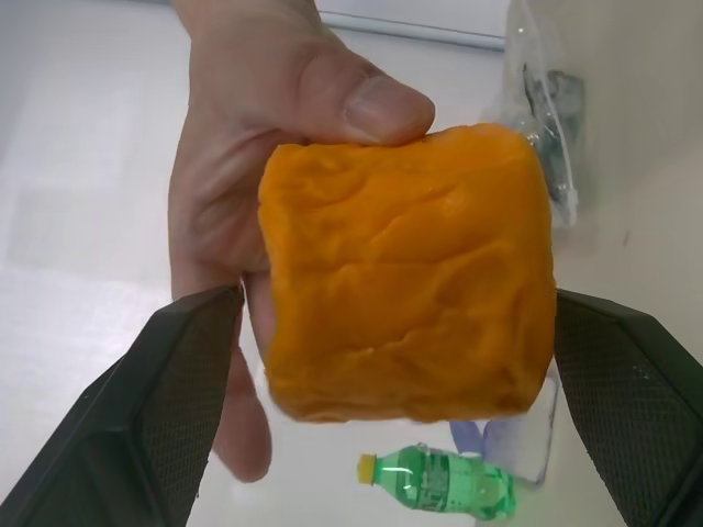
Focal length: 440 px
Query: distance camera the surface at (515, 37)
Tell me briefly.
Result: The surface at (515, 37) appears at a camera distance of 44.1cm.
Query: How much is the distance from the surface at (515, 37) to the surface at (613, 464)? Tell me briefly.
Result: The 3D distance between the surface at (515, 37) and the surface at (613, 464) comes to 47.0cm.
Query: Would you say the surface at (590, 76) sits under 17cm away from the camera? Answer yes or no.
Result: No.
